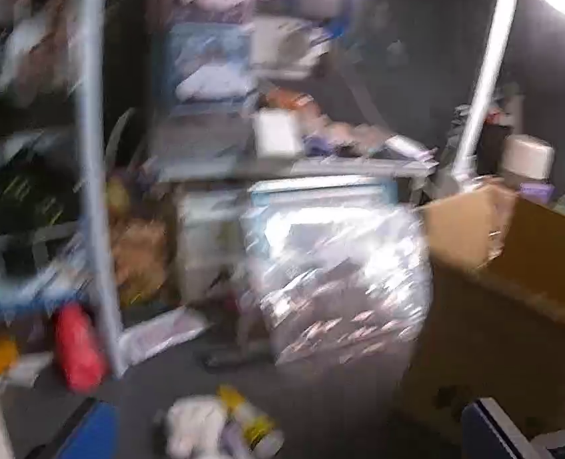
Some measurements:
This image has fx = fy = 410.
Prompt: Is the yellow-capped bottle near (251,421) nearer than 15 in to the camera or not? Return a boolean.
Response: True

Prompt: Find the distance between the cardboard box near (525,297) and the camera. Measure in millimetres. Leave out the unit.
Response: 187

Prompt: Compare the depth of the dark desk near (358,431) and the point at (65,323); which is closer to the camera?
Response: dark desk near (358,431)

